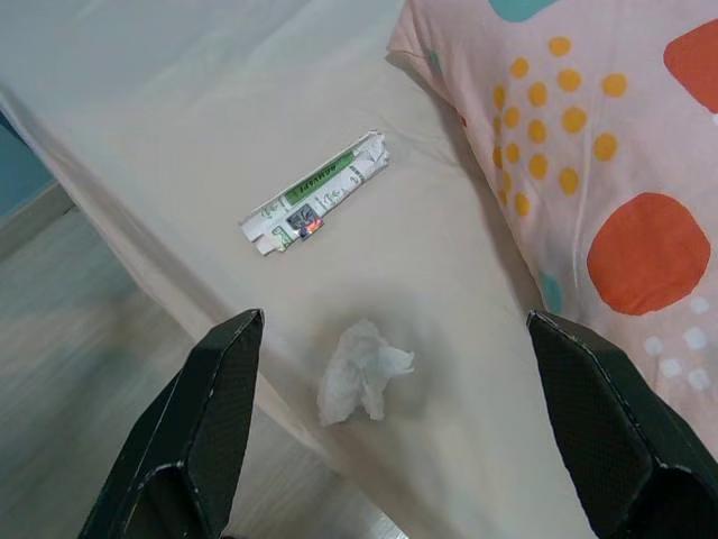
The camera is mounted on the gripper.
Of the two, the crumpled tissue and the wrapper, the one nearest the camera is the crumpled tissue.
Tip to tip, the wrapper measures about 14.5cm.
